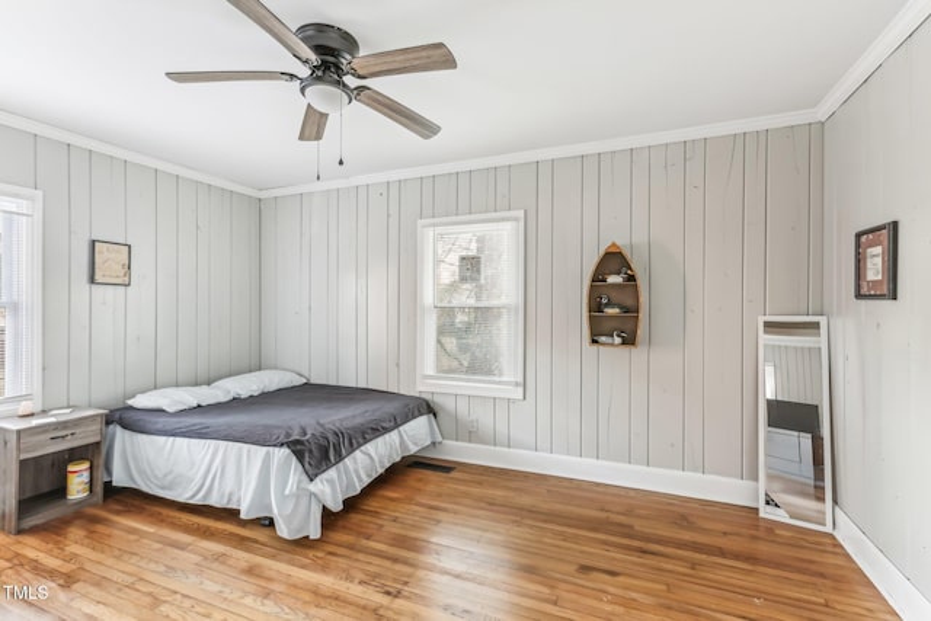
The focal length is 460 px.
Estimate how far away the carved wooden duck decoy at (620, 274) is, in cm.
328.4
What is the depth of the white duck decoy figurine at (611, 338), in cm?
333.5
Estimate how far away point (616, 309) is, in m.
3.354
